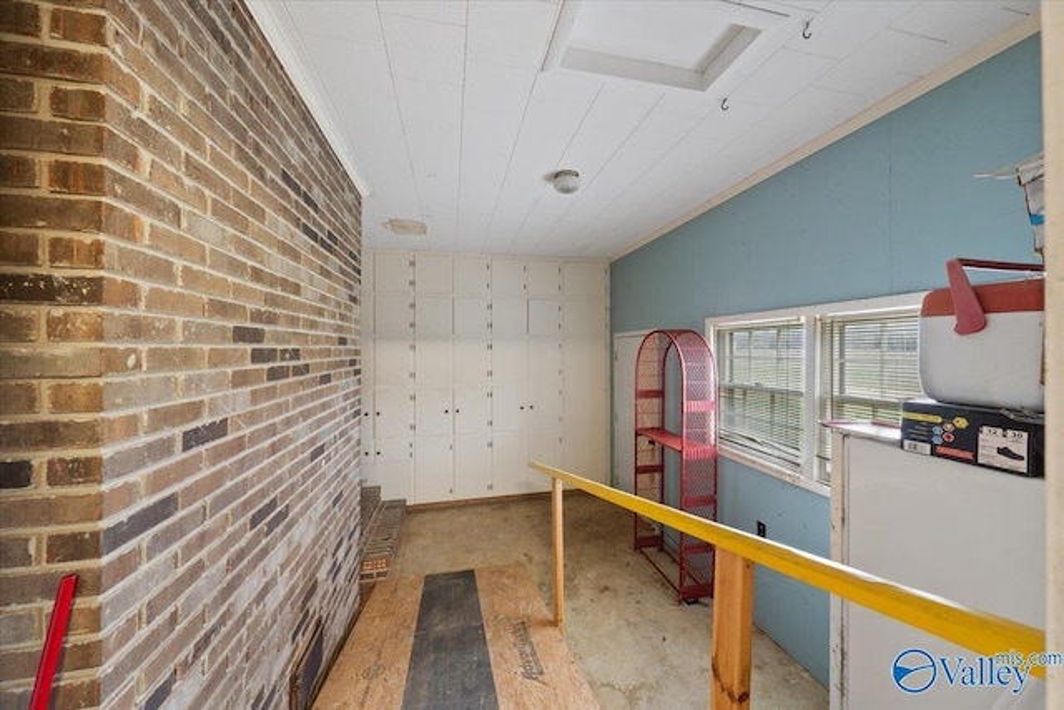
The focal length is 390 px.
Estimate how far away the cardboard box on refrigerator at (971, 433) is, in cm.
98.6
